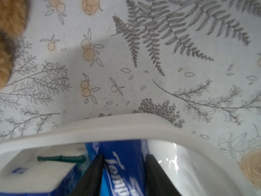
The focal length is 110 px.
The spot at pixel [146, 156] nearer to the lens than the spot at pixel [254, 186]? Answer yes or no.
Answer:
yes
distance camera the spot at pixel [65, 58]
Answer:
0.112 m
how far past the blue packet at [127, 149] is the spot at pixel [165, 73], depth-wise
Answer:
0.030 m
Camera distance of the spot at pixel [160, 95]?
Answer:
0.110 m
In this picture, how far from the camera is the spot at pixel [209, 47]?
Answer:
0.101 m
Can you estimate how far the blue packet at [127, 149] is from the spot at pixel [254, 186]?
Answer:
0.138 m
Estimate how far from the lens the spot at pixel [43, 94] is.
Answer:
0.120 m
